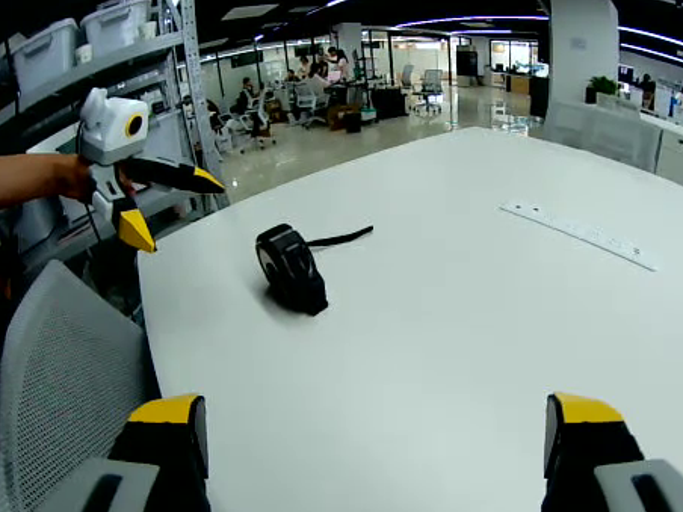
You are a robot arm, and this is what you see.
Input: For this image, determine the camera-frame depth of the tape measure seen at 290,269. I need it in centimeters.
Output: about 34.5 cm
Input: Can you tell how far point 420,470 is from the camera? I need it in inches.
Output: about 7.7 in
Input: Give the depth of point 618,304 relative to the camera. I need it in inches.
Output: about 10.9 in
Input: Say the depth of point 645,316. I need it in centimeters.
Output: about 24.7 cm
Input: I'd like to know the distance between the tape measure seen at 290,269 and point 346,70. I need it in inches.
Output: about 231.0 in
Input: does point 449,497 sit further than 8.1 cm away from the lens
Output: yes
